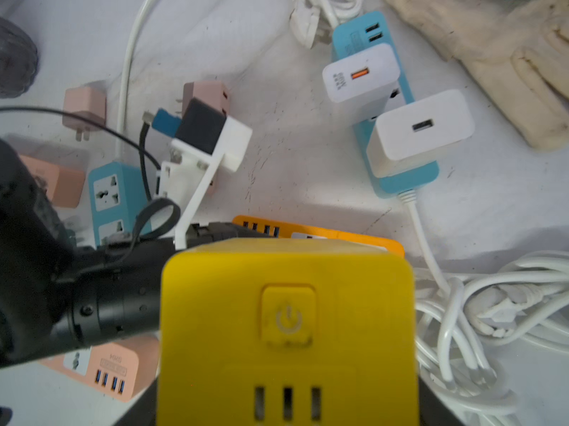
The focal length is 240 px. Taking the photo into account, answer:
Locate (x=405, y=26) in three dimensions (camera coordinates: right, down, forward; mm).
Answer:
(125, -181, 244)

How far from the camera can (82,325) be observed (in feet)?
0.42

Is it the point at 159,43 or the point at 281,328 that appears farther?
the point at 159,43

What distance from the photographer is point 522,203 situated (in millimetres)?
214

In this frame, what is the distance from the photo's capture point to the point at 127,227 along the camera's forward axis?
263mm

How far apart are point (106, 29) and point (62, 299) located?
0.37m

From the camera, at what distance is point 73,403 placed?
299 mm

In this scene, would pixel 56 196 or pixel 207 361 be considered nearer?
pixel 207 361

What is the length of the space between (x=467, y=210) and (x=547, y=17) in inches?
6.78

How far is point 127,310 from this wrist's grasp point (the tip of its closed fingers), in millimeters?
95

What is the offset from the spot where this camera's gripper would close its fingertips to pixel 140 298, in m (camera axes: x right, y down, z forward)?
(-0.082, -0.004, 0.040)

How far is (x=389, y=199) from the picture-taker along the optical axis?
9.35 inches

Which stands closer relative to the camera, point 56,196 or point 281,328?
point 281,328

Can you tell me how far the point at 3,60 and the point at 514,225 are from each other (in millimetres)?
620

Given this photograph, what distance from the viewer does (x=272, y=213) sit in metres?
0.26

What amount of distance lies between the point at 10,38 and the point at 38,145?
0.13 m

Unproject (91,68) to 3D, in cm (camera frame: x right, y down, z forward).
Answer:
(-26.9, -18.9, 32.9)

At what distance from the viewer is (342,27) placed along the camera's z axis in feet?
0.74

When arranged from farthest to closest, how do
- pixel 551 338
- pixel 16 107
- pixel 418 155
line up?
pixel 16 107 > pixel 551 338 > pixel 418 155

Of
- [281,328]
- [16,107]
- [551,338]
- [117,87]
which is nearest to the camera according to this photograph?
[281,328]

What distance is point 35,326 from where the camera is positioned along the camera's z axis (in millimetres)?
114

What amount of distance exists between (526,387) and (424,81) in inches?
10.58

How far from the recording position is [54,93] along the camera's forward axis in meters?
0.34

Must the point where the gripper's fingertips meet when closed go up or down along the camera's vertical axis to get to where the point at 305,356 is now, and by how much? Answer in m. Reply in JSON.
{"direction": "up", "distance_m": 0.019}

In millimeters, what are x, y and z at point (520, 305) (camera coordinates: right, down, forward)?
(178, 66, 182)

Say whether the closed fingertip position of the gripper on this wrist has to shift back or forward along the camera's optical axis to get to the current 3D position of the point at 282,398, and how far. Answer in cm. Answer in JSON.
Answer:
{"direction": "back", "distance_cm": 4.2}

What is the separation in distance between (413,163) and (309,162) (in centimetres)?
10.6
